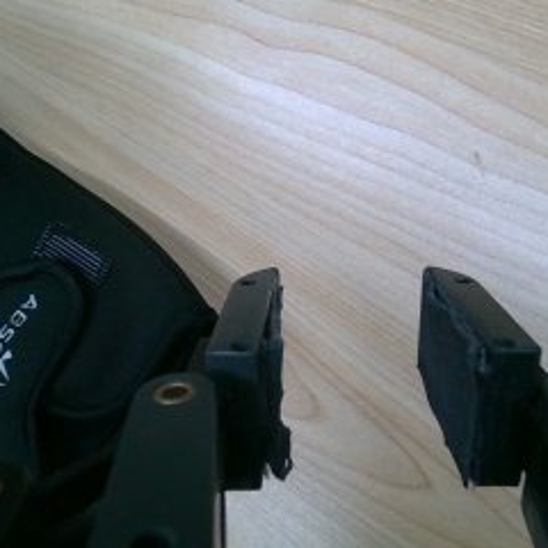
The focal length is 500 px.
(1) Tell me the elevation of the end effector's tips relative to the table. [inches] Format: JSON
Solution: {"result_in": 2.2}
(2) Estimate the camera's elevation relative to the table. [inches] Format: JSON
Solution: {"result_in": 6.5}
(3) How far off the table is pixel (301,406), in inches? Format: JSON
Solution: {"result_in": 0.0}
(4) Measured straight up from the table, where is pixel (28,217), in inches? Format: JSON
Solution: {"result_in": 1.2}
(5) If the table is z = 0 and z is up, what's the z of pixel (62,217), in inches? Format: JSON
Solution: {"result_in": 1.1}
